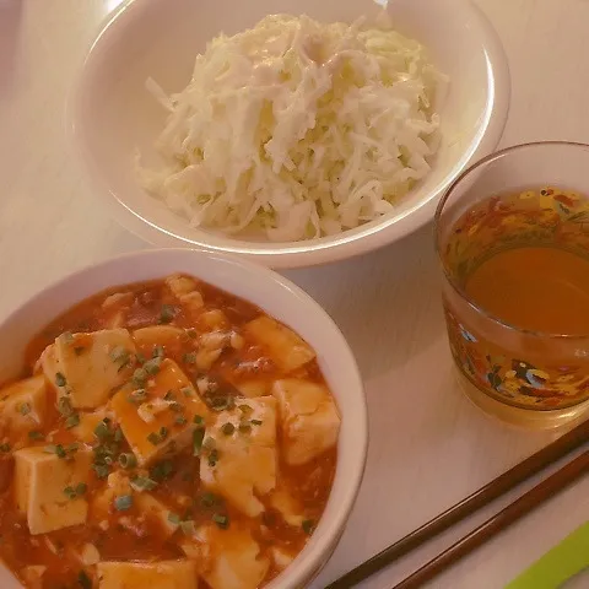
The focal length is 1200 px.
In this image, is the tofu cube near (x=242, y=453) narrower than 0.44 inches? Return a boolean.
false
Estimate the camera's range to the tofu cube near (x=242, y=453). In inches, please. Number only.
15
How far does the shredded cabbage extend at its longest? In inches, please. Number only.
5
Checking: how far is the shredded cabbage from my camera right now? In inches, please. Number only.
19
